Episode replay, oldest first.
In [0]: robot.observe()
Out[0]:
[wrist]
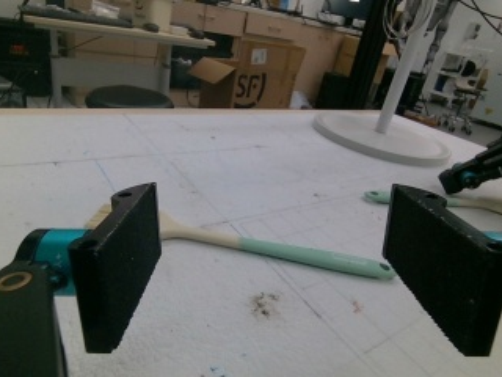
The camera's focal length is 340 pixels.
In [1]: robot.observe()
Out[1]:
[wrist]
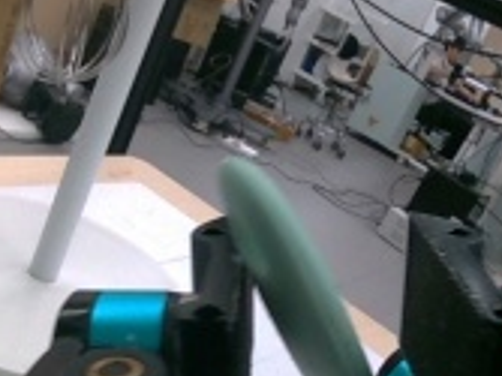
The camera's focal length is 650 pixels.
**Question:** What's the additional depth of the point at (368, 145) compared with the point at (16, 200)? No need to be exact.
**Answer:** Roughly 4645 mm.

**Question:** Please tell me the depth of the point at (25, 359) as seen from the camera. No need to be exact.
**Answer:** Roughly 343 mm.

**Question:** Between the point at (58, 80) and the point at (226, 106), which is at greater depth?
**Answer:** The point at (226, 106).

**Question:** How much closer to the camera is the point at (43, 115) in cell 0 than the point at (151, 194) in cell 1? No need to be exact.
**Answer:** 278 mm.

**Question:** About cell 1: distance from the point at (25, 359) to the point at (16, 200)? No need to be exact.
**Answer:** Roughly 188 mm.

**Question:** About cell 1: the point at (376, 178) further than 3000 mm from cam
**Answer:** Yes.

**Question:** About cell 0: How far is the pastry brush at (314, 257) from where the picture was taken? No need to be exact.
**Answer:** Roughly 225 mm.

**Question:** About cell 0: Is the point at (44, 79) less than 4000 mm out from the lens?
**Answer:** Yes.

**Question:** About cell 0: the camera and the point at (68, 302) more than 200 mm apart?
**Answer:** No.

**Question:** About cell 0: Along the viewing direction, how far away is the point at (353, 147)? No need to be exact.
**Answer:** Roughly 466 mm.

